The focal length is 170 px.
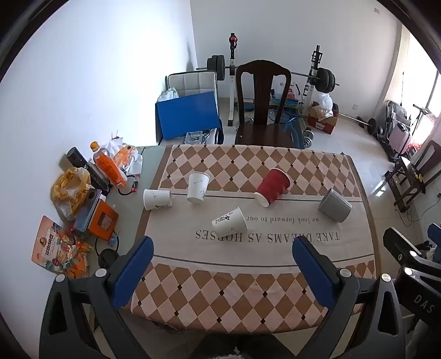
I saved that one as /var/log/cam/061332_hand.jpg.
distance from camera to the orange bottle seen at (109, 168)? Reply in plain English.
I'd estimate 526 mm.
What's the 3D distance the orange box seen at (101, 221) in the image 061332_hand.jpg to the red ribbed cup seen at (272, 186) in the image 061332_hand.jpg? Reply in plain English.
I get 583 mm.
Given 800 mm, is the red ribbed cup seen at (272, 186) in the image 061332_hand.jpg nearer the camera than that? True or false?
True.
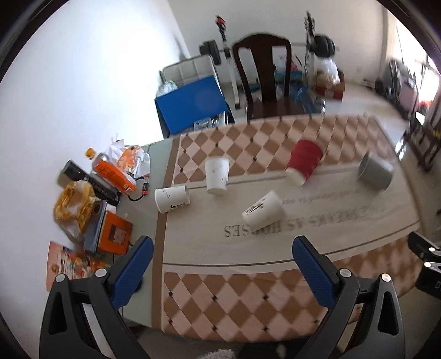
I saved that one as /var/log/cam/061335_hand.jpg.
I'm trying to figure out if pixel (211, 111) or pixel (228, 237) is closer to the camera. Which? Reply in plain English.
Pixel (228, 237) is nearer.
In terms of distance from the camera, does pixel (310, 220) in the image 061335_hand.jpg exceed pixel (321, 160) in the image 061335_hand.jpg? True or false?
False.
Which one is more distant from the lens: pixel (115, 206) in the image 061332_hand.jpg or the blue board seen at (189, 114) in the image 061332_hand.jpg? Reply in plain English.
The blue board seen at (189, 114) in the image 061332_hand.jpg is the more distant one.
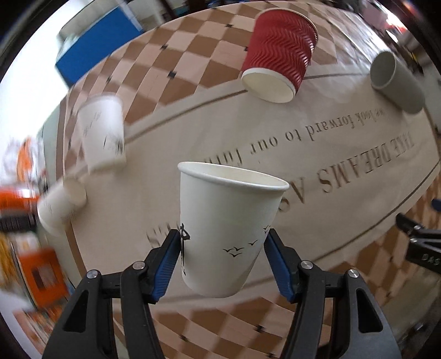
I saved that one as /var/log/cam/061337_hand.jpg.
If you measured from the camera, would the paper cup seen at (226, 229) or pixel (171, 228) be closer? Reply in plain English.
The nearer one is the paper cup seen at (226, 229).
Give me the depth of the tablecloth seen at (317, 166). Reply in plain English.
That's 184 mm.
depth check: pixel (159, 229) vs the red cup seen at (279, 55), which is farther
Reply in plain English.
It would be pixel (159, 229).
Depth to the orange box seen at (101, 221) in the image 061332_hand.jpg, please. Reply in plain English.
The depth is 459 mm.
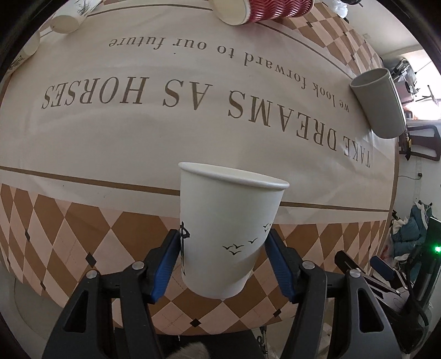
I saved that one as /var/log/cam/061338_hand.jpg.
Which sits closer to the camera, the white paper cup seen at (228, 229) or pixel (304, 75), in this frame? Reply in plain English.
It looks like the white paper cup seen at (228, 229) is nearer.
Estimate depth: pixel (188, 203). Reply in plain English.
Roughly 88 mm from the viewpoint.
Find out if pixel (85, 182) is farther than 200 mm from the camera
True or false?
False.
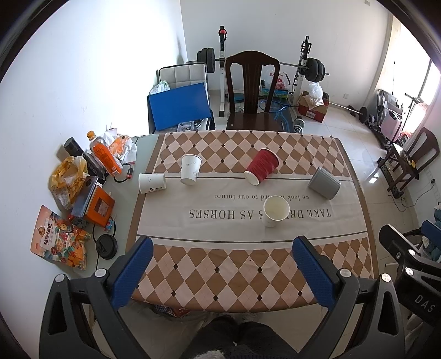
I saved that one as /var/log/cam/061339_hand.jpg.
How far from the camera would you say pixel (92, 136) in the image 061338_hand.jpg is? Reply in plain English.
Roughly 118 mm from the viewpoint.
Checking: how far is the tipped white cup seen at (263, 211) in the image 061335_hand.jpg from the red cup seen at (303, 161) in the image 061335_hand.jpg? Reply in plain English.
It comes to 171 mm.
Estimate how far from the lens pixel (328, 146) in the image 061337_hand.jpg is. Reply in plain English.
I'd say 182 mm.
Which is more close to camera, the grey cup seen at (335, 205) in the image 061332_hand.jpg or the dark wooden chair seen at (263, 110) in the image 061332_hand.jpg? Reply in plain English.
That would be the grey cup.
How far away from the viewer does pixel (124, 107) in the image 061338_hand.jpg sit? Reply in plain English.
I'd say 123 mm.
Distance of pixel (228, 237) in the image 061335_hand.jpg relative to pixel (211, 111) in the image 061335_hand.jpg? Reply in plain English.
Close to 961 mm.
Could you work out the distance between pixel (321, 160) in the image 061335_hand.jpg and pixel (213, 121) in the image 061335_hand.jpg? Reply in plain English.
839 mm
